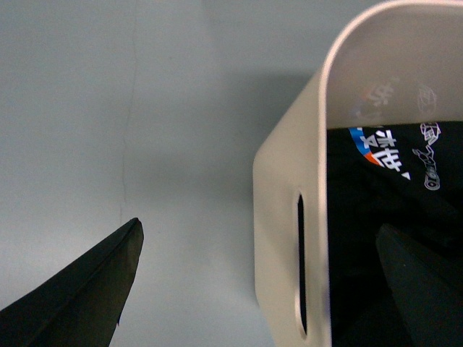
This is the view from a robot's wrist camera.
### The garment @ (362, 202) within 100 mm of the fingers' ends?
(A) No (B) Yes
A

